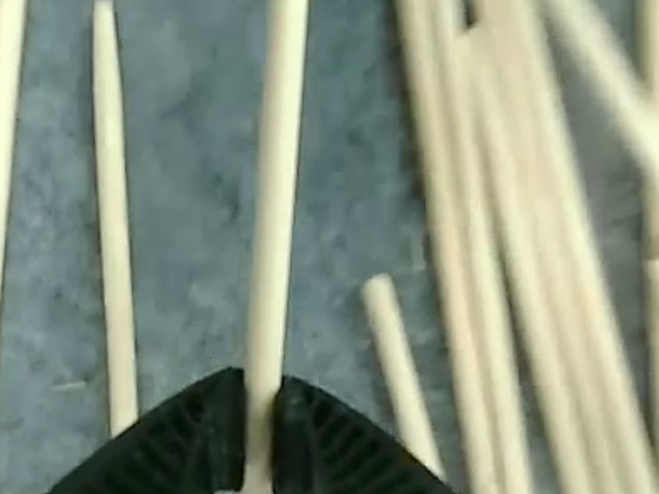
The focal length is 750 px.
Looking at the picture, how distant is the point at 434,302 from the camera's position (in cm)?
15.5

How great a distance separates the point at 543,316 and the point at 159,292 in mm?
79

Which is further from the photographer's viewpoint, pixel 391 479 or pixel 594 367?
pixel 594 367

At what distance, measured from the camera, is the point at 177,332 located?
0.506 feet

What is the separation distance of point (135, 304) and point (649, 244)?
107mm

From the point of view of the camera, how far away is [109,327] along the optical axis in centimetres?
15.2

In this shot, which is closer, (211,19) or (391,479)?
(391,479)

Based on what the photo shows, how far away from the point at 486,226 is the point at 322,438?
6.2cm

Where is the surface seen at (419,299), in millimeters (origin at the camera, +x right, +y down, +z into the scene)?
(19, 11, 155)

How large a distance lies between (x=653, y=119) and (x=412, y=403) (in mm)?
76

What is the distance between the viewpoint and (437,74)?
0.152 metres

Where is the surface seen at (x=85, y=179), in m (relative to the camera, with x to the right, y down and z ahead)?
(-0.050, -0.014, 0.153)

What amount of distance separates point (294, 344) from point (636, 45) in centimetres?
9.3

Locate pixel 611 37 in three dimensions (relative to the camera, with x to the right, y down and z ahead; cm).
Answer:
(5.7, -4.3, 15.6)

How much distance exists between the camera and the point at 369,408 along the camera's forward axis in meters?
0.156

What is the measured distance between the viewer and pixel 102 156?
150mm

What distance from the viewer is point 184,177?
6.05 inches

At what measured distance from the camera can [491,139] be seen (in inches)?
5.99

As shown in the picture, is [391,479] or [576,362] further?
[576,362]

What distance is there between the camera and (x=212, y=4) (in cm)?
15.3

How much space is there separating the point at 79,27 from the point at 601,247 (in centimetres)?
11.6
